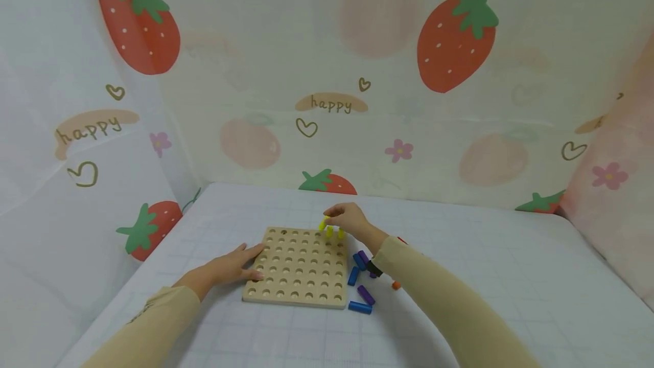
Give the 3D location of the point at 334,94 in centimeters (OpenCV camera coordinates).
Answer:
(1.0, -21.8, 57.6)

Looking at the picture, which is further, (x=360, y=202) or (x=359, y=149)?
(x=360, y=202)

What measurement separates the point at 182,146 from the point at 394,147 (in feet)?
1.81

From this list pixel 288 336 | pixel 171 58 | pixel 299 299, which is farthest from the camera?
pixel 171 58

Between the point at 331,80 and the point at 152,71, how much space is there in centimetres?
38.7

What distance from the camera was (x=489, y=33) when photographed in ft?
1.58

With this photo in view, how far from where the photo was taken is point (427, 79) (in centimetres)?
54.3

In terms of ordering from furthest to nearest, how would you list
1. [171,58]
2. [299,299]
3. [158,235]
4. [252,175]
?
[252,175] > [158,235] > [171,58] > [299,299]

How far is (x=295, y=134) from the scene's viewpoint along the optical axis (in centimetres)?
65.2

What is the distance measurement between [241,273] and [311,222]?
22.5 cm

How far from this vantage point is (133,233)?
1.873 feet

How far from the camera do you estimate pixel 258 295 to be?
484 millimetres

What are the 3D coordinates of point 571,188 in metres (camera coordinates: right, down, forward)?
(0.622, 0.012, 0.678)

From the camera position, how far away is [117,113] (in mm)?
485

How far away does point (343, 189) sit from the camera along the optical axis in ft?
2.47

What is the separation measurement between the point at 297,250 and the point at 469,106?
20.00 inches

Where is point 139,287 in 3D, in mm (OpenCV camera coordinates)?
(-364, 220, 500)

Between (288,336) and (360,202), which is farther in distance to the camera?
(360,202)

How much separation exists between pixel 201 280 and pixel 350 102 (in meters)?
0.48

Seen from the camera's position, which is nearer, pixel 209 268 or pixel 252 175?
pixel 209 268

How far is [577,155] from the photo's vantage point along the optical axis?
0.59 meters

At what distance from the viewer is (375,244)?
0.47 meters

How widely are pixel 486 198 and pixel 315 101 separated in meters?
0.53
